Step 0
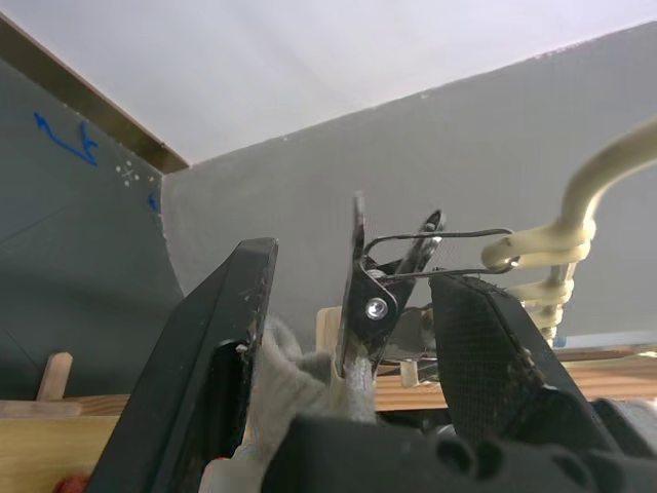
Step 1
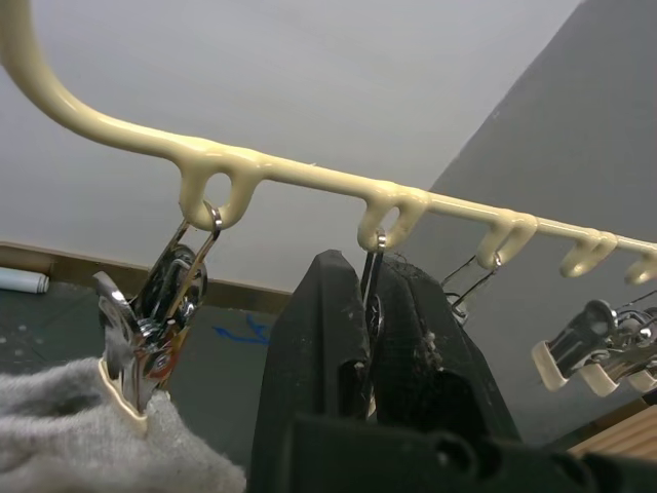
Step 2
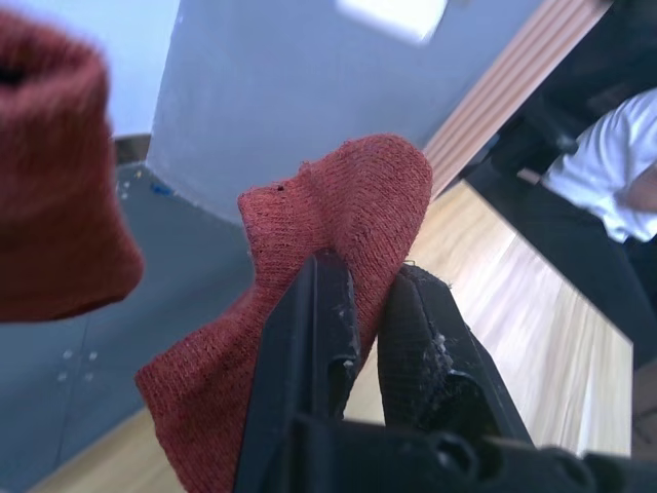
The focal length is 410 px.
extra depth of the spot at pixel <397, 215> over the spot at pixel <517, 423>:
0.03 m
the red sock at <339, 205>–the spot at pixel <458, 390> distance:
0.06 m
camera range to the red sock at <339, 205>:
0.10 m
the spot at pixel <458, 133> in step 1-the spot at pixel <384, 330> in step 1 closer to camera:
the spot at pixel <384, 330> in step 1
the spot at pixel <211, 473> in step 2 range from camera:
0.08 m
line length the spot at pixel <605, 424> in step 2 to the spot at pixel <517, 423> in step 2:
0.35 m
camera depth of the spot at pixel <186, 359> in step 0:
0.06 m
